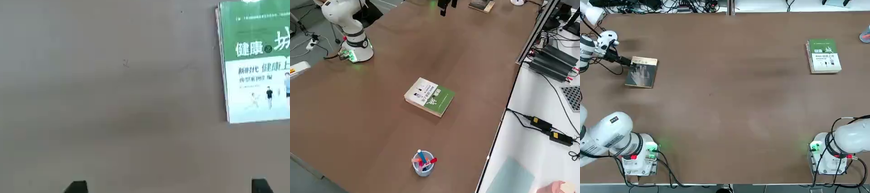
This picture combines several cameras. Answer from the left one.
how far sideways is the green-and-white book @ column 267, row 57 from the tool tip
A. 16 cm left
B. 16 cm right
B
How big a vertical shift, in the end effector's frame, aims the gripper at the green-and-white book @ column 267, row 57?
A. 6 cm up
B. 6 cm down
A
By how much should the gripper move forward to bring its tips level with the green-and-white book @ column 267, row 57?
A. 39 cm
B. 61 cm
A
